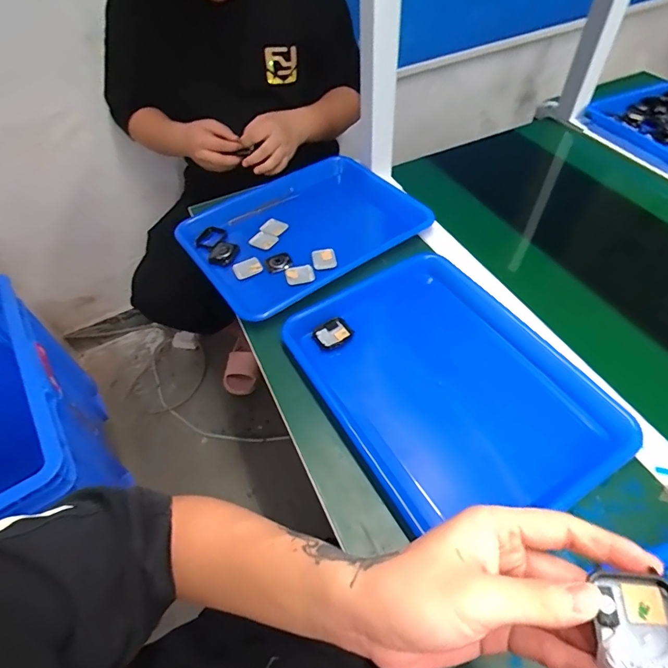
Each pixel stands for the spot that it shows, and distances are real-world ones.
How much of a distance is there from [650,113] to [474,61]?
2.201 feet

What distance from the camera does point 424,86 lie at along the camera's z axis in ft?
4.135

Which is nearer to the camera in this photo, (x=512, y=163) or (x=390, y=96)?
(x=390, y=96)

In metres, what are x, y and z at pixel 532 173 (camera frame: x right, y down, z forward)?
(0.424, -0.343, 0.892)

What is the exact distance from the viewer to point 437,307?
54.4cm

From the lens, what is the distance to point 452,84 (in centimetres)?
131.3

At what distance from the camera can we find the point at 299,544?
27.3cm

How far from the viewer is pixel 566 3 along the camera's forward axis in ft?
3.928

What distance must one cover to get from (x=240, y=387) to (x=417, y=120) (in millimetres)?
1043

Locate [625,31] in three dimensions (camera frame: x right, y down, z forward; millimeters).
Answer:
(1034, -1074, 1482)

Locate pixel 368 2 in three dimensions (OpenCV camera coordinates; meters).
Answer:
(0.043, -0.419, 0.528)

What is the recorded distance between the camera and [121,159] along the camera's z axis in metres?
1.052

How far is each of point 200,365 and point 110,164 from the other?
2.019ft

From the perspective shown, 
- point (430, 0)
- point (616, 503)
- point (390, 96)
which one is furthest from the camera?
point (430, 0)

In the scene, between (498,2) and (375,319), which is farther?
(498,2)

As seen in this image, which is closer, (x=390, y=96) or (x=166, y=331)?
(x=390, y=96)

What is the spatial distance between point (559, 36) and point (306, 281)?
135.7cm

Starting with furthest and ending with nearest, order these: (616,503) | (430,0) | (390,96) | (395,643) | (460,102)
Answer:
(460,102) → (430,0) → (390,96) → (616,503) → (395,643)

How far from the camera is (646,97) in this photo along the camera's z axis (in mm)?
809

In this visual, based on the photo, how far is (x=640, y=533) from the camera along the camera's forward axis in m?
0.386

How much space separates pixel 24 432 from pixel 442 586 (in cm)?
87.0

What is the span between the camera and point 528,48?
1.325m

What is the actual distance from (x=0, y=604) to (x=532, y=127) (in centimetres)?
101.1
